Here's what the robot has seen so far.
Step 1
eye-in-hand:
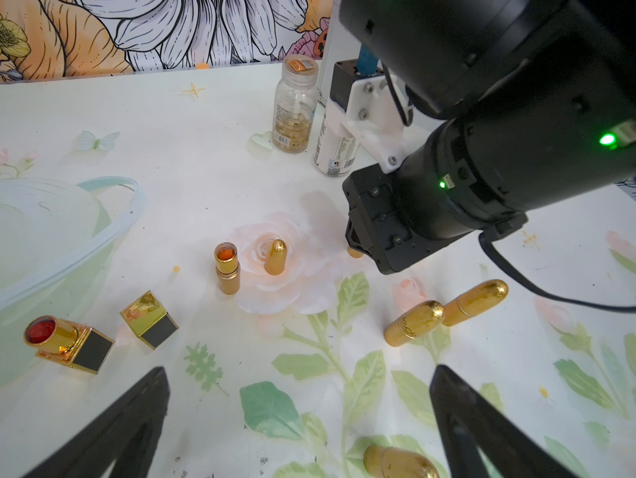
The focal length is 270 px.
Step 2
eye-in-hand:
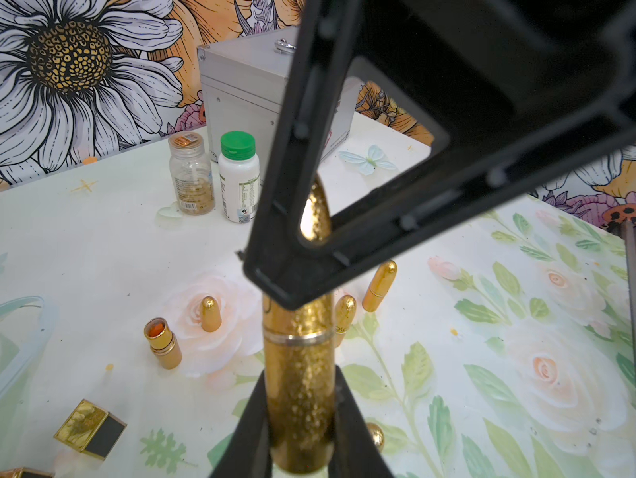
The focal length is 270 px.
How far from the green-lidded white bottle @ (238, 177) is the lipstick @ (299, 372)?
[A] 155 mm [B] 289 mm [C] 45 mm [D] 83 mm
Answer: [B] 289 mm
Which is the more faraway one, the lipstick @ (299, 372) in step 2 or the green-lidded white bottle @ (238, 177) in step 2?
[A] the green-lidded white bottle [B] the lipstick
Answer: [A] the green-lidded white bottle
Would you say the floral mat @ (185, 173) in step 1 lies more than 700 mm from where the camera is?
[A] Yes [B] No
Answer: [B] No
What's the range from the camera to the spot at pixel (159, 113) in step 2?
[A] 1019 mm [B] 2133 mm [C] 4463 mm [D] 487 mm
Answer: [D] 487 mm
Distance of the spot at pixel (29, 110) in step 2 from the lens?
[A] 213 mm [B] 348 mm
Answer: [B] 348 mm
